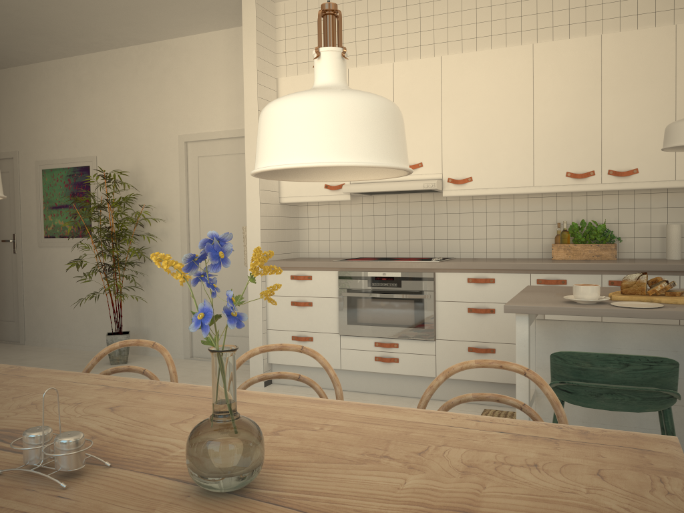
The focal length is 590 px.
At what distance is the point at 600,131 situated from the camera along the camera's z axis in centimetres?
366

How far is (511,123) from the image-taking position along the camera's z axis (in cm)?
387

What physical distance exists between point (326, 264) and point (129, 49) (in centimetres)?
306

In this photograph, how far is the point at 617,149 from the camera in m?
3.63

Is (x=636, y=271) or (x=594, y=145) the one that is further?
(x=594, y=145)

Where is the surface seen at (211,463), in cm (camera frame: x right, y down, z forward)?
(-19, 30, 84)

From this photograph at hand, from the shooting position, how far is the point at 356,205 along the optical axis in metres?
4.68

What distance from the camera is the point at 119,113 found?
18.4 feet

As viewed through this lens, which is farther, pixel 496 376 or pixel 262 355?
pixel 262 355

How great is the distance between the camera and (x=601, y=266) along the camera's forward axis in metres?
3.46

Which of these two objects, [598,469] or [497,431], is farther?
[497,431]

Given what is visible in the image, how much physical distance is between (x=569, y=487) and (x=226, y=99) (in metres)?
4.76

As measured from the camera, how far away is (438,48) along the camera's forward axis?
4.05 metres

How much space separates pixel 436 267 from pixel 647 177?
1374mm

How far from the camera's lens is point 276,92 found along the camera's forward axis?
4545 millimetres

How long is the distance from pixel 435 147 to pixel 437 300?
1054 mm

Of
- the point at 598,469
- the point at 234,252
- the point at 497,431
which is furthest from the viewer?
the point at 234,252

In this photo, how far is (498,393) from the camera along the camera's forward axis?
380 centimetres

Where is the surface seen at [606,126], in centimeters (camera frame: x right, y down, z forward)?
(163, -77, 365)

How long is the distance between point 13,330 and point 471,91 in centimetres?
534

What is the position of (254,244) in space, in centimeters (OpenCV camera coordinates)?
(-64, -6, 436)

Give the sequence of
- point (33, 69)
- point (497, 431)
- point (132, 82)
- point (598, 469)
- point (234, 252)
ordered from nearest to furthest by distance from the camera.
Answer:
point (598, 469)
point (497, 431)
point (234, 252)
point (132, 82)
point (33, 69)

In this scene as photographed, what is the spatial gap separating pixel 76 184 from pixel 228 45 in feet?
6.95
